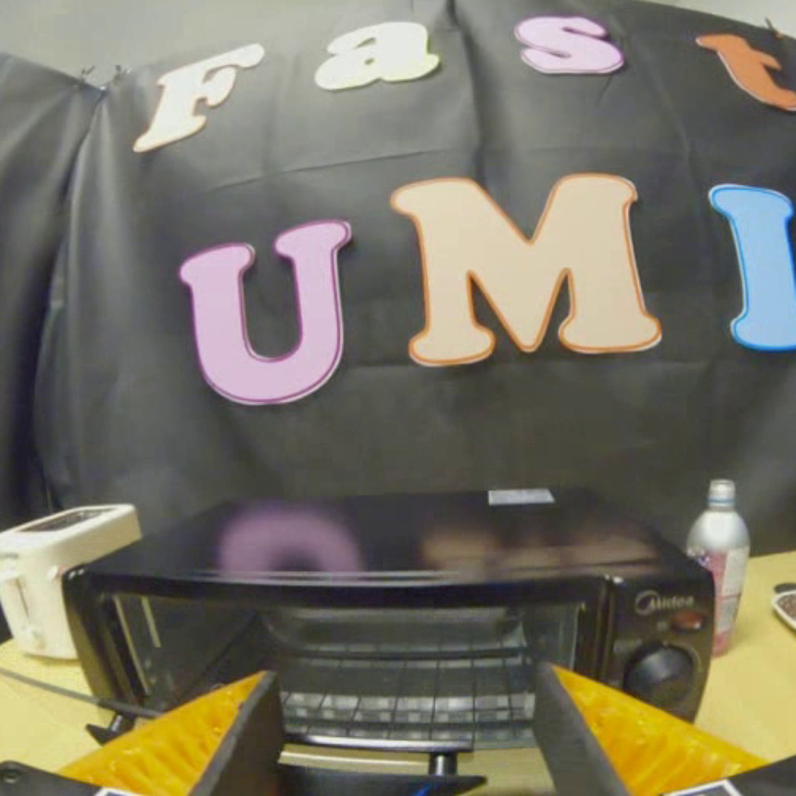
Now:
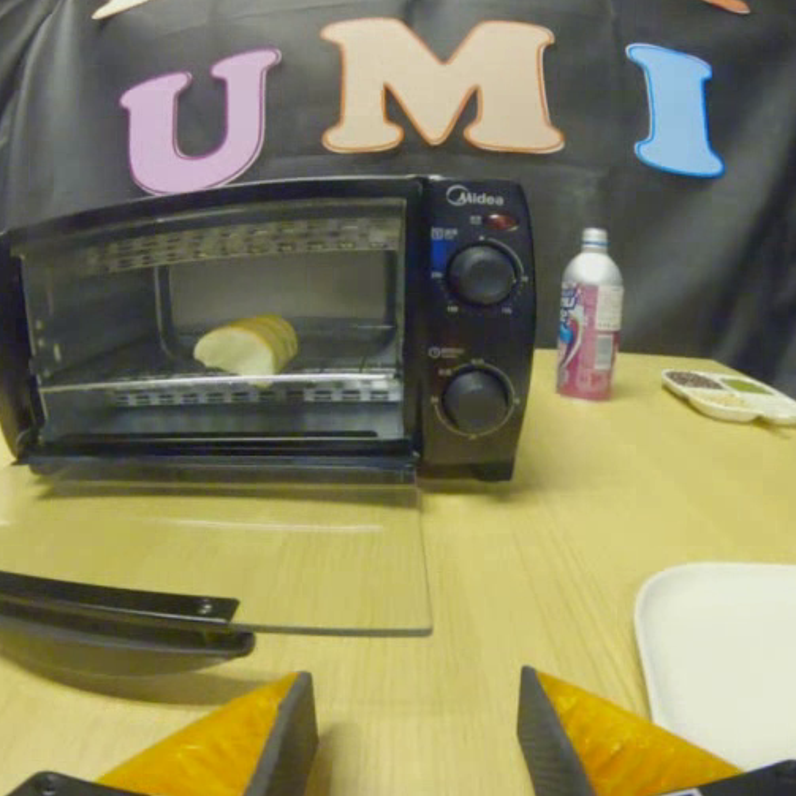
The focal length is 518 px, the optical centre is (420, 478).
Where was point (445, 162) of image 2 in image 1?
[541, 373]
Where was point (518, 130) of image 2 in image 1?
[614, 324]
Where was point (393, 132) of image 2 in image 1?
[484, 338]
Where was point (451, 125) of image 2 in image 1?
[545, 325]
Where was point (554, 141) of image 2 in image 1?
[651, 333]
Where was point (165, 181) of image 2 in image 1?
[242, 386]
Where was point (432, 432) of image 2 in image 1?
hidden
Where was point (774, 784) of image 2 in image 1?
on the gripper
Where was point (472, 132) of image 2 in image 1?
[567, 331]
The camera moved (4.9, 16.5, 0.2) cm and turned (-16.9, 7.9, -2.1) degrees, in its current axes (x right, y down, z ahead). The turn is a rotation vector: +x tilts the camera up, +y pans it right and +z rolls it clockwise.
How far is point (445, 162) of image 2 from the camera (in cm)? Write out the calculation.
Same point in image 1: (541, 373)
Lens distortion: too large to triangulate
Depth ≈ 61.1 cm
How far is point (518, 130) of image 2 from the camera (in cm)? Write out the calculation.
Same point in image 1: (614, 324)
Lens distortion: too large to triangulate
Depth ≈ 57.8 cm
